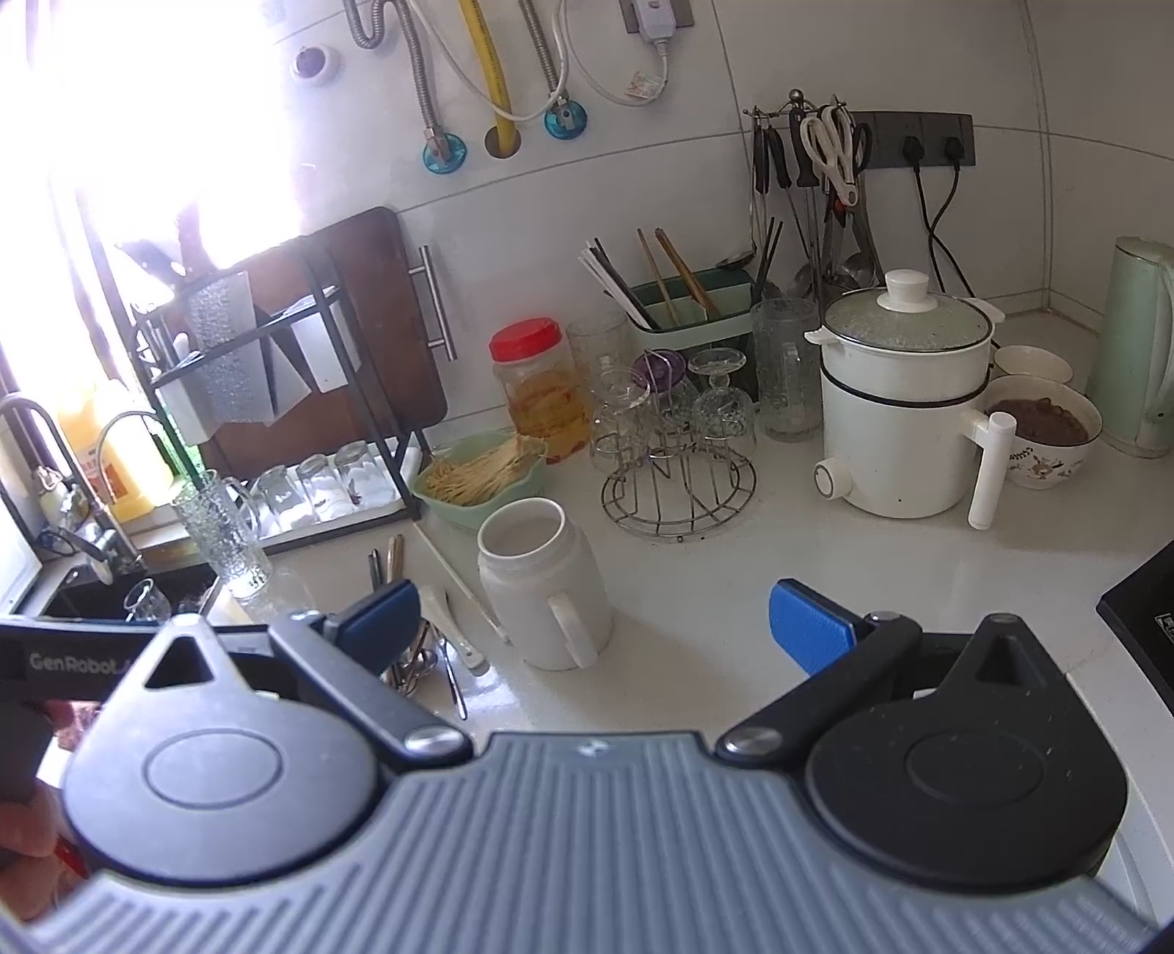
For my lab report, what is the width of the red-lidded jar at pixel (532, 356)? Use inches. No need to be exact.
4 in

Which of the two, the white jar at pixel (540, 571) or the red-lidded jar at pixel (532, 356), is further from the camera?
the red-lidded jar

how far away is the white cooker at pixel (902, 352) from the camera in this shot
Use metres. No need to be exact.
0.38 m

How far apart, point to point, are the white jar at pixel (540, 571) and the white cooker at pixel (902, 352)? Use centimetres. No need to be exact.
33 cm

